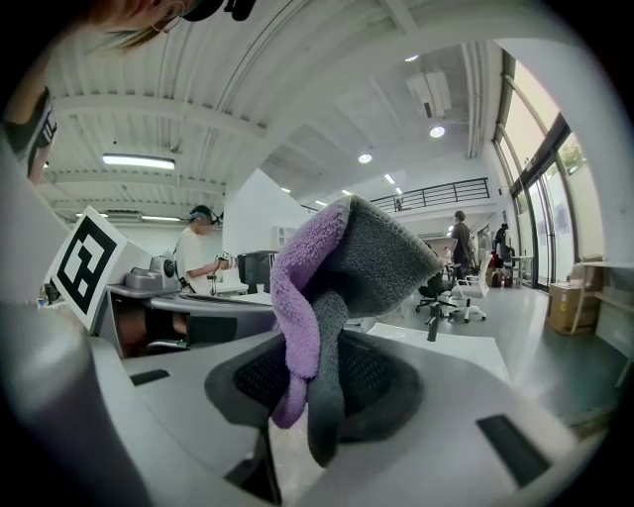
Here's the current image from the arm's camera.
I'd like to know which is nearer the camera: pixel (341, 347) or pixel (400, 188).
Pixel (341, 347)
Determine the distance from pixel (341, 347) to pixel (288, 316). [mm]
Roughly 38mm
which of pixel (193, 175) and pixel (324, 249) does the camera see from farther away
Pixel (193, 175)
